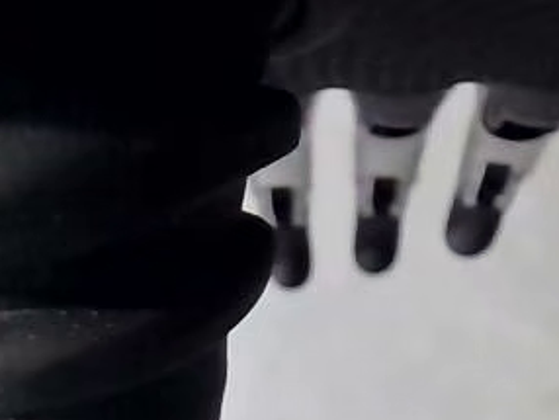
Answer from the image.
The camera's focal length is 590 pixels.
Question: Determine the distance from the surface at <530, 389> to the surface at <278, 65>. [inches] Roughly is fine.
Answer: About 14 inches

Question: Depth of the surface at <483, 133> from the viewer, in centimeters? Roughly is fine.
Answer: About 13 centimeters

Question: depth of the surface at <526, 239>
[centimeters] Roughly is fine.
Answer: About 42 centimeters

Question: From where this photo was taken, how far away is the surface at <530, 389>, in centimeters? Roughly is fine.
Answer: About 37 centimeters

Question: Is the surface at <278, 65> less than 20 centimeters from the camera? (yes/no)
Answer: Yes

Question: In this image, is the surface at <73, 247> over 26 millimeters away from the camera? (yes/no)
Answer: Yes

